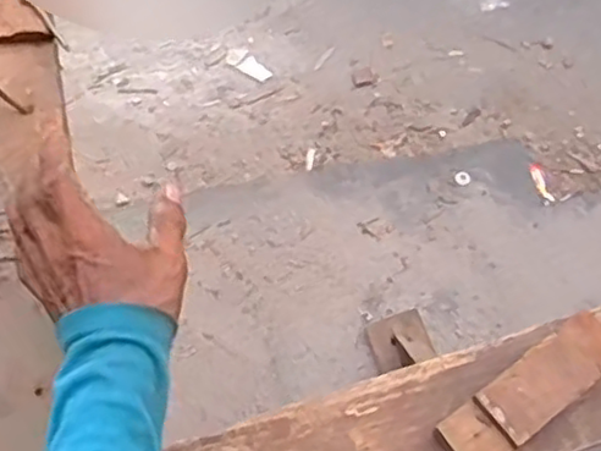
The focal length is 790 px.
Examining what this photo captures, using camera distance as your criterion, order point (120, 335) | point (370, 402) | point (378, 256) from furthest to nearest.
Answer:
point (378, 256) → point (370, 402) → point (120, 335)

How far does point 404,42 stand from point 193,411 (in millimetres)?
1011

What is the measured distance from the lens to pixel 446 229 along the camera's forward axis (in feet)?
5.396

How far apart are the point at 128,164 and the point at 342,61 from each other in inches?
21.87

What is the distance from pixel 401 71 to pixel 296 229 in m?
0.505

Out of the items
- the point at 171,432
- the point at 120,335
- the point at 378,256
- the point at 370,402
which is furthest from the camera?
the point at 378,256

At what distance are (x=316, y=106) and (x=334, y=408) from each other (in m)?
1.150

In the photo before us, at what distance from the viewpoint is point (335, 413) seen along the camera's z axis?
29.33 inches

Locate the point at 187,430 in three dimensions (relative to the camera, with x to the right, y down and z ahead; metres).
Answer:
(-0.205, 0.373, 1.444)

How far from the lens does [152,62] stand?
1.872 metres

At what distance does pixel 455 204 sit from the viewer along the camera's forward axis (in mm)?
1666

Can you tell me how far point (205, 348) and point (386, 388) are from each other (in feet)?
2.673

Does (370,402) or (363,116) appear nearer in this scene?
(370,402)

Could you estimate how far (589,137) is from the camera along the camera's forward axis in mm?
1769

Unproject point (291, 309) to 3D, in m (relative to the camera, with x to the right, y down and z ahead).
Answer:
(-0.018, 0.166, 1.563)

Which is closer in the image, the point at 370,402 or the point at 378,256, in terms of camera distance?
the point at 370,402

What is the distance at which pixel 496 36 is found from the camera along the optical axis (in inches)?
75.63

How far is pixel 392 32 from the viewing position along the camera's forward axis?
193.4 cm

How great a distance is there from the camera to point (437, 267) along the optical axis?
1.597 metres

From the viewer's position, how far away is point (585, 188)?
1705 mm

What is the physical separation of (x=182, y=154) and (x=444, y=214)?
579 mm

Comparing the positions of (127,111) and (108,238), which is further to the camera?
(127,111)

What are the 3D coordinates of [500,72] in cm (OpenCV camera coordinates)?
(46.6, -35.6, 184.8)
